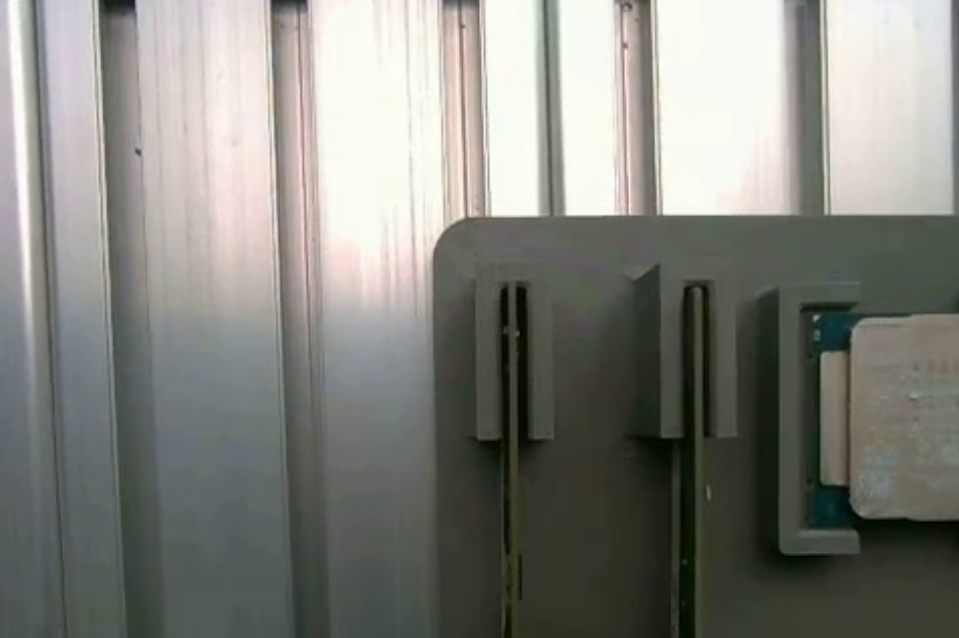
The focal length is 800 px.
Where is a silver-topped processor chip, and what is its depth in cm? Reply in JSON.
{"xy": [933, 413], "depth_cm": 16.6}
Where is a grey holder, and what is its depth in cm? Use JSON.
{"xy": [595, 612], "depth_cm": 18.0}
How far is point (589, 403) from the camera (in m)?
0.179
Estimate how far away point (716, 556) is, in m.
0.179
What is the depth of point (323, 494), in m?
0.187
